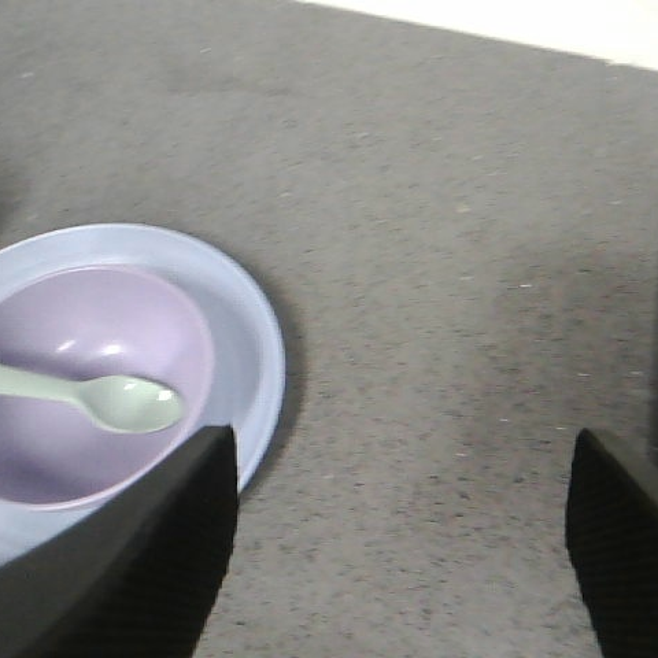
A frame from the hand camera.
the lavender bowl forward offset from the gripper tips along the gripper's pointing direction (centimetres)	27.0
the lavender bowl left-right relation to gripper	left
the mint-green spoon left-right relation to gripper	left
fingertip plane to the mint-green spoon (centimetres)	23.3
